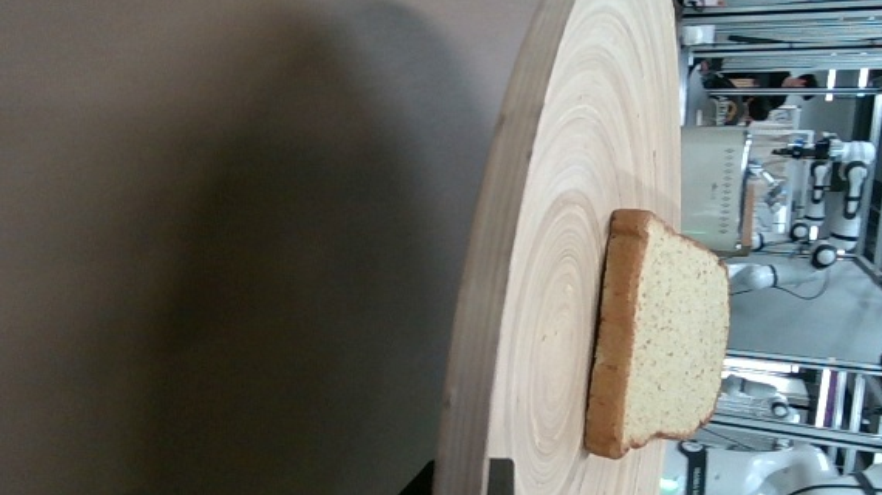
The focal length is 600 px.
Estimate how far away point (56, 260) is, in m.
0.12
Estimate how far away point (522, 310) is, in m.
0.18
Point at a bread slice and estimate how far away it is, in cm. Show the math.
Position in the image: (661, 341)
Opposite edges: (649, 440), (674, 231)
Apparent size = √((674 − 649)² + (440 − 231)²) = 210 px
True size ≈ 9.7 cm
Depth = focal length × true size / apparent size = 600 × 9.7 / 210 = 27.7 cm
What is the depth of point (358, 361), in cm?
22.5
